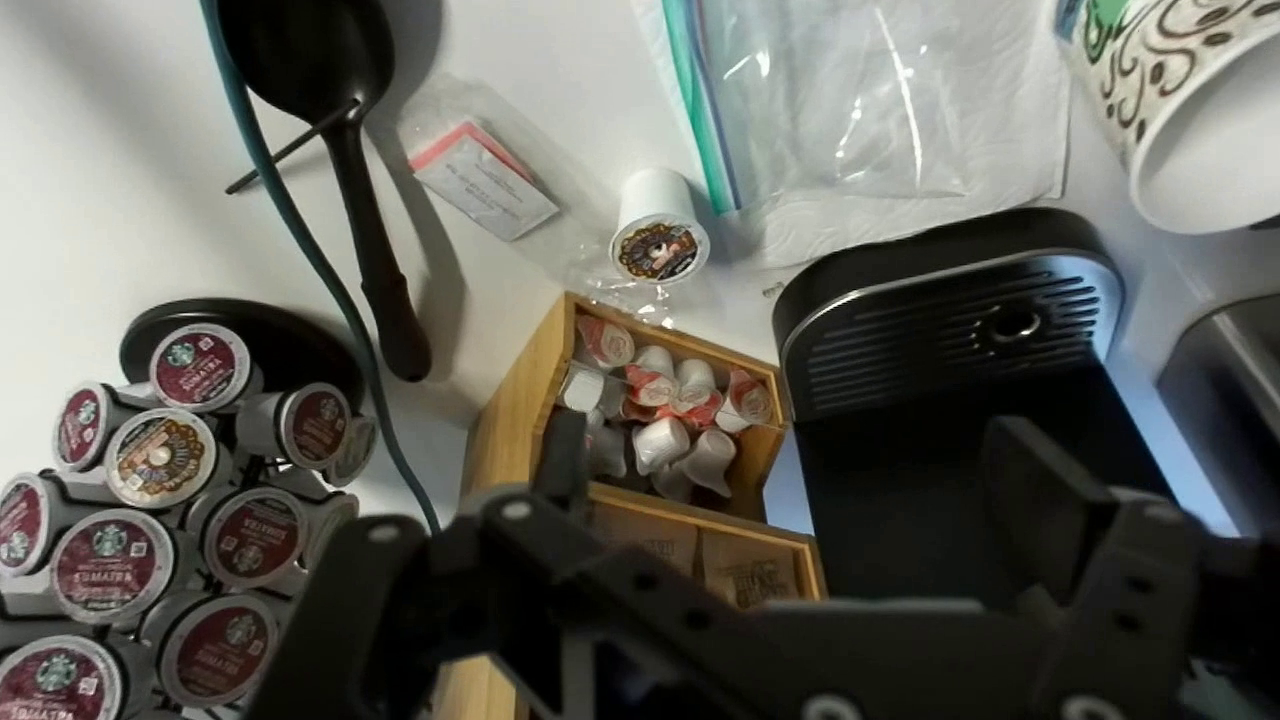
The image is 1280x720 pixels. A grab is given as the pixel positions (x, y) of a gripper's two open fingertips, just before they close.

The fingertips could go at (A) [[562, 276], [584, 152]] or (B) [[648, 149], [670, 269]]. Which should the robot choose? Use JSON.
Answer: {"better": "B", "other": "misses"}

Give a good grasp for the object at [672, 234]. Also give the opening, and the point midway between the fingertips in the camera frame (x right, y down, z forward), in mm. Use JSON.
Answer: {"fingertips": [[590, 220], [724, 209]], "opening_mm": 71, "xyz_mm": [7, -78, 388]}

